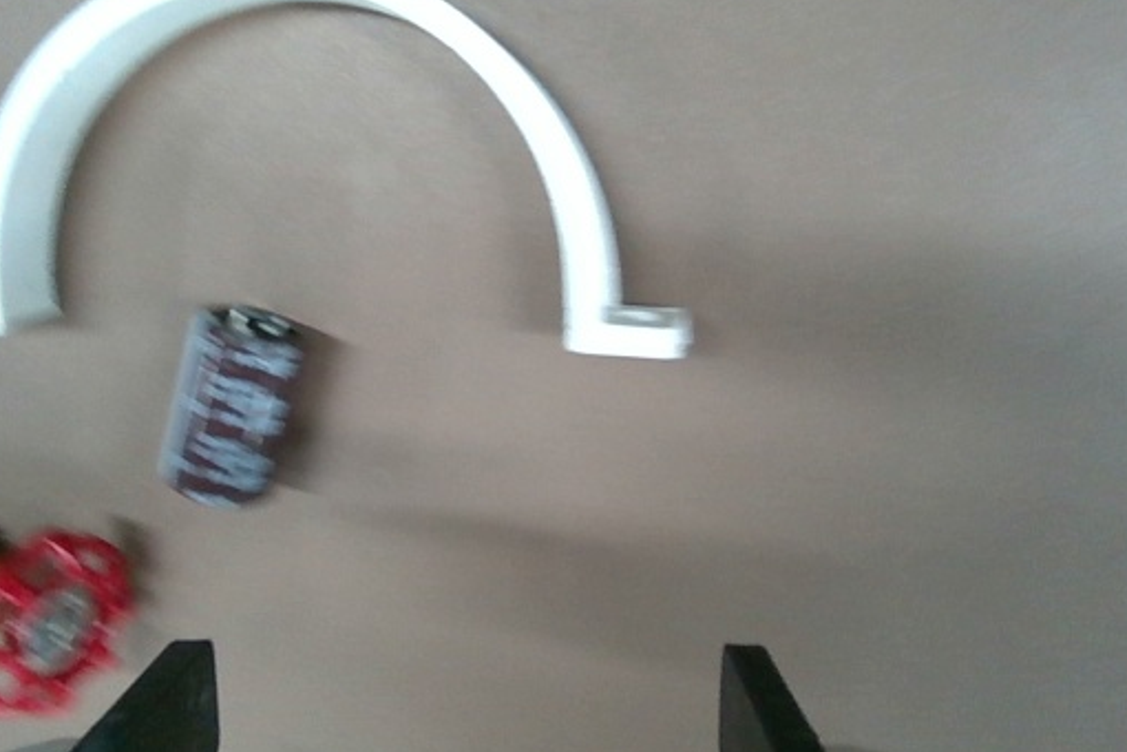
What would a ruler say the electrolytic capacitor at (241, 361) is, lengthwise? about 5.1 cm
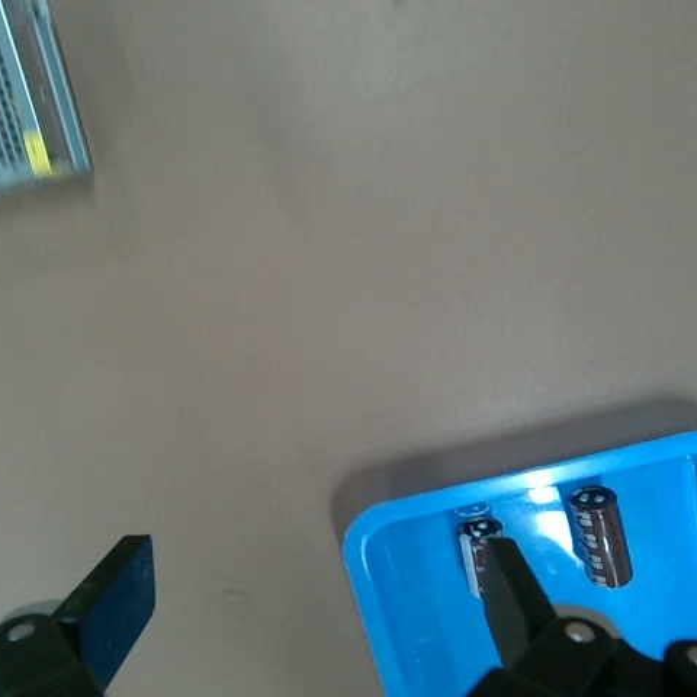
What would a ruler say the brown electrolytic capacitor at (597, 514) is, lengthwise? about 6.6 cm
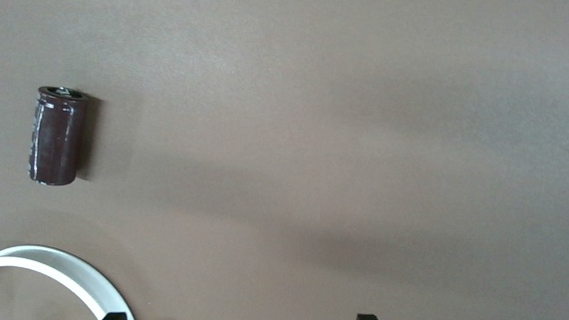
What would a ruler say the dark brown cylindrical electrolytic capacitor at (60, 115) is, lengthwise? about 6.6 cm
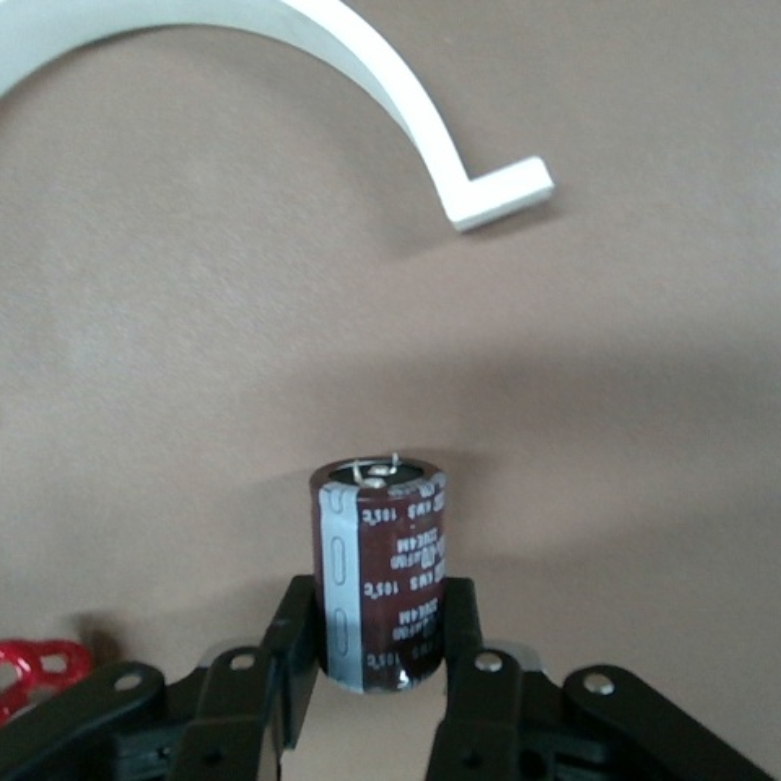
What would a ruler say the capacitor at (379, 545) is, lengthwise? about 5.0 cm
